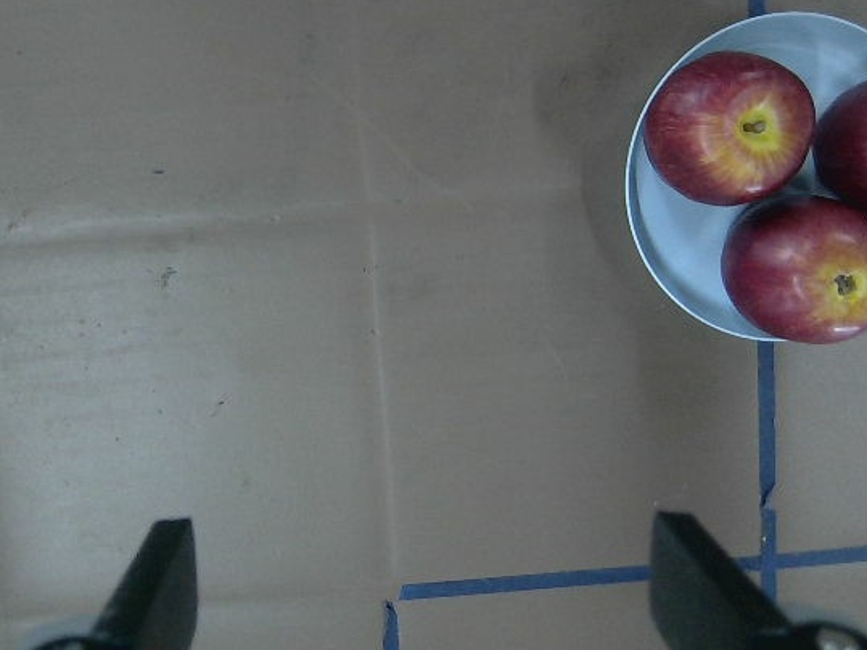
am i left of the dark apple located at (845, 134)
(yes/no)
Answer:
Yes.
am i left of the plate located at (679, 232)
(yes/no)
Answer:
Yes.
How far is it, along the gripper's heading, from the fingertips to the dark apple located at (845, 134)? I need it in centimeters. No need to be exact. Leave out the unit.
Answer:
23
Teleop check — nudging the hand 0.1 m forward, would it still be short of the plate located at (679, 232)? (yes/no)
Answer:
Yes.
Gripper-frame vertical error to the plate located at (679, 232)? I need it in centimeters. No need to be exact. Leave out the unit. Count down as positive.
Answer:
-5
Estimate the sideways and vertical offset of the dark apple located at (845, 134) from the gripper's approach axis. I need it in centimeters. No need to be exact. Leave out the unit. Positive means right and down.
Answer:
24, -10
